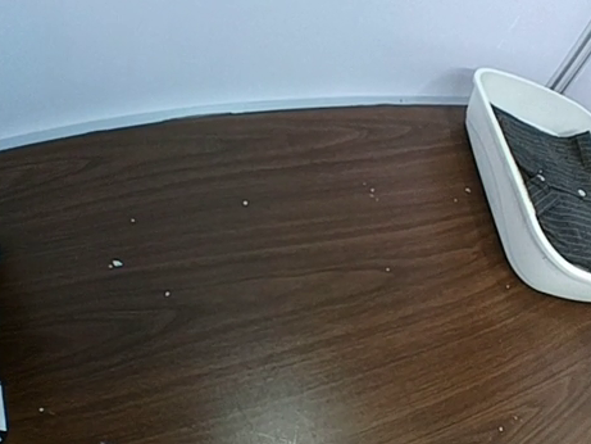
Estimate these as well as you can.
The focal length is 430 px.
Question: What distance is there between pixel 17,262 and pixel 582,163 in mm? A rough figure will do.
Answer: 752 millimetres

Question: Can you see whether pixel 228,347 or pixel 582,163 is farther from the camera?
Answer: Pixel 582,163

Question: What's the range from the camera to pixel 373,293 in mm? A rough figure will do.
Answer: 395 millimetres

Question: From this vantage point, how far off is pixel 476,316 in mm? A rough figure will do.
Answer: 404 millimetres

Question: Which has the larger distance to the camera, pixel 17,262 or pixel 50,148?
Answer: Pixel 50,148

